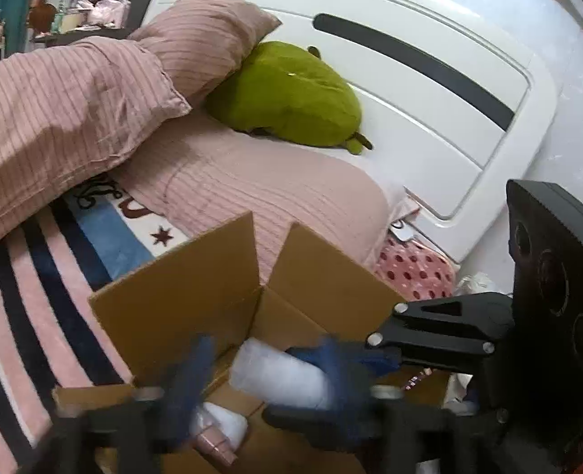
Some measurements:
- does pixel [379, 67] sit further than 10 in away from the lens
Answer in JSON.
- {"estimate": true}
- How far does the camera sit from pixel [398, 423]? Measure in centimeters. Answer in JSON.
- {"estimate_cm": 5.8}
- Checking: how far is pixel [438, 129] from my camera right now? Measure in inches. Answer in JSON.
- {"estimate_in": 20.5}
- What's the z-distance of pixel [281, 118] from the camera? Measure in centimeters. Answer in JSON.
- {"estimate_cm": 50.9}
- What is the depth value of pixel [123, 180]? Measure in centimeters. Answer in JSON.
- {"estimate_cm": 41.4}
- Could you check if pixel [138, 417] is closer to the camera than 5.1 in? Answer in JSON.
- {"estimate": true}
